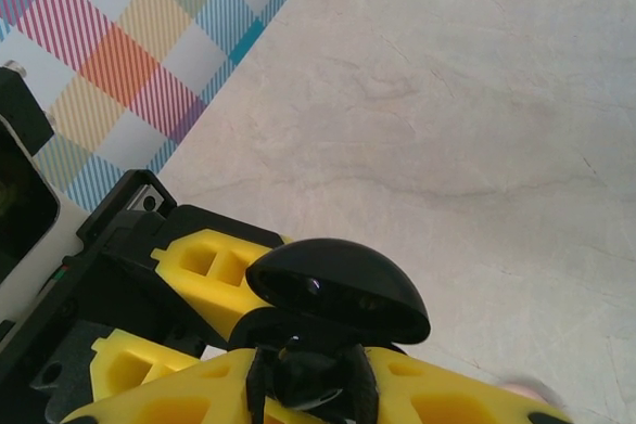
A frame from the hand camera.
| left/right shift for the earbud near (x=323, y=369) | right 0.3 centimeters |
| left/right shift for the lid near (x=340, y=290) | right 0.8 centimeters |
| gripper advance to level with the lid near (x=340, y=290) | 1.7 centimeters |
